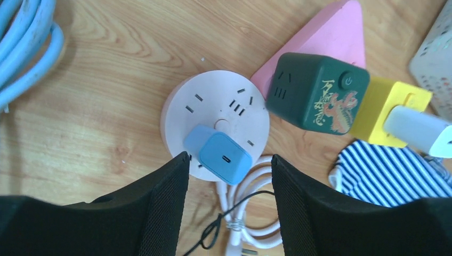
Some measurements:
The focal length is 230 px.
If you traced a finger across the picture starting from its left side, would it hit the round pink socket hub @ 213,104 after the dark green cube socket @ 315,98? -> no
A point one quarter of the way from the blue charger plug @ 218,156 toward the dark green cube socket @ 315,98 lies on which side of the blue charger plug @ 218,156, right or left? -> right
